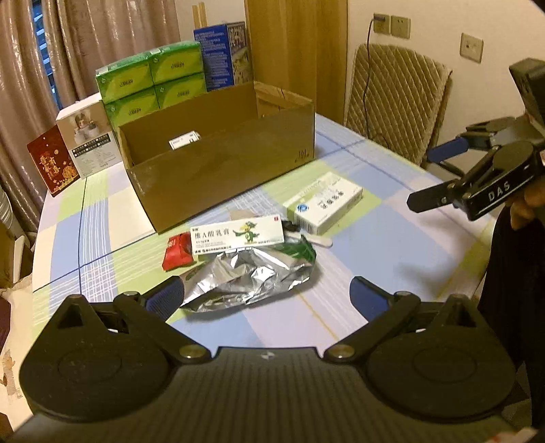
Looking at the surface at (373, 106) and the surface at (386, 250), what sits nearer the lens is the surface at (386, 250).
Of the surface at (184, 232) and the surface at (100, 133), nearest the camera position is the surface at (184, 232).
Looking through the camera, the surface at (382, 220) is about 0.385 m away.
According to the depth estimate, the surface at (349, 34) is 0.874 m from the camera.
